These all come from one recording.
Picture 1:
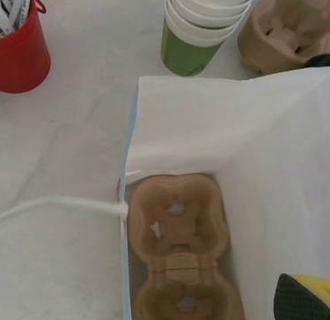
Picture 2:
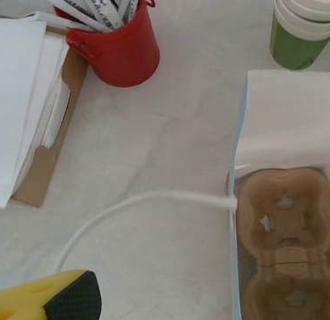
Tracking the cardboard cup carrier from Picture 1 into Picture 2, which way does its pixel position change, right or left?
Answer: right
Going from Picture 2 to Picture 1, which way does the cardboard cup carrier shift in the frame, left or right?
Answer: left
